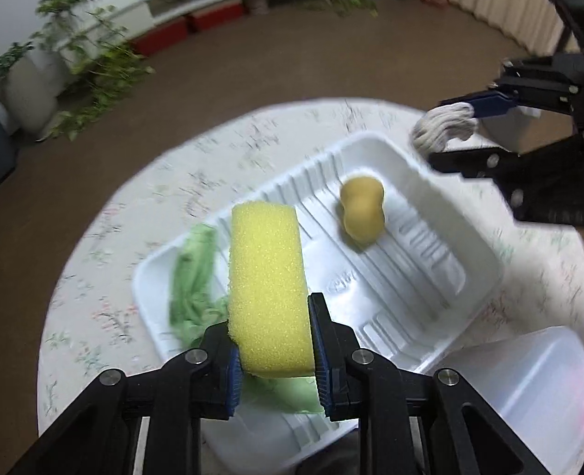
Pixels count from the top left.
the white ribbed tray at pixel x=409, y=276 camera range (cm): 22.9
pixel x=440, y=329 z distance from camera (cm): 19.7
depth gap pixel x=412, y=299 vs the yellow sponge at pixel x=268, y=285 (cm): 13.0
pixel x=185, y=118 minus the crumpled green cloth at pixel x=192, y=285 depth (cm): 82.8
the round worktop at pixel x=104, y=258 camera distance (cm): 24.7
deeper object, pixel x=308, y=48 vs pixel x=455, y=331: pixel x=308, y=48
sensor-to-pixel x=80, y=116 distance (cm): 104.1
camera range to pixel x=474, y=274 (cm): 22.0
